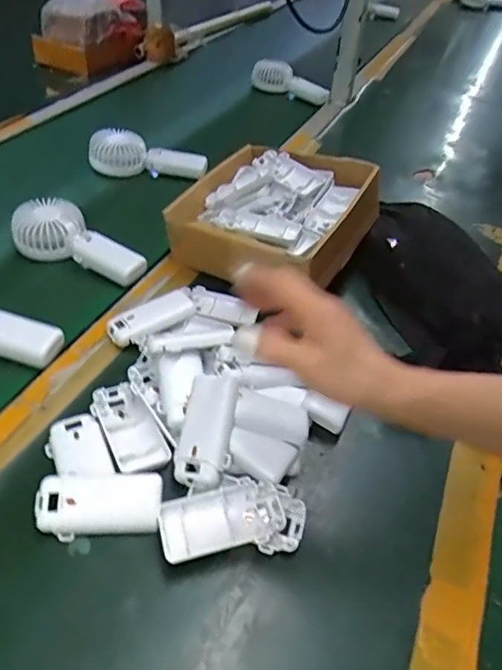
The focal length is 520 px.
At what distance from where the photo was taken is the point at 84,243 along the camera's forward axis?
654 mm

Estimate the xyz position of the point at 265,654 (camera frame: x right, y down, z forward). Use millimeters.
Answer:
(10, 221, 363)

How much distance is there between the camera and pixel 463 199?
0.96 meters

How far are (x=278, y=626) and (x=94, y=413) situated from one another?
0.23 meters

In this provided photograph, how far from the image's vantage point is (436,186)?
3.143ft

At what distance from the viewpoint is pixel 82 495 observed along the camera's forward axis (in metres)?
0.41

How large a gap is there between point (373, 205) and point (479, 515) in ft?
1.29

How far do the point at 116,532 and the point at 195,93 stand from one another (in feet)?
4.28

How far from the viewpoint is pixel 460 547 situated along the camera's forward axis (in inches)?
16.79

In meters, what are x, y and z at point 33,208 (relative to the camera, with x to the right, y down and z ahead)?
(-0.275, -0.160, 0.660)

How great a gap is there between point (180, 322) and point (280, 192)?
0.752ft

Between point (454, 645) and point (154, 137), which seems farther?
point (154, 137)

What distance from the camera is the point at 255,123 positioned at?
4.583ft

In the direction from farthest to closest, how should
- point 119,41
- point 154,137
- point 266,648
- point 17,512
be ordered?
1. point 154,137
2. point 119,41
3. point 17,512
4. point 266,648

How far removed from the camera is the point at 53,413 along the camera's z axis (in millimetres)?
481

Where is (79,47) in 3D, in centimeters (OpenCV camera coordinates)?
(-39.6, -66.4, 121.2)

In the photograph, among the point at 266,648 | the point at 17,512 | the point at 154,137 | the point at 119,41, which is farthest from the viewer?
the point at 154,137

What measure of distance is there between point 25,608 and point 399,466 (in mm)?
317

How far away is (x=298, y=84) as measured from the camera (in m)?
1.23

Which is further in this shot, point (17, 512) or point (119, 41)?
point (119, 41)

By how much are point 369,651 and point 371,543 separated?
78mm

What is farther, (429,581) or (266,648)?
(429,581)

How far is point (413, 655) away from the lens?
0.37 metres
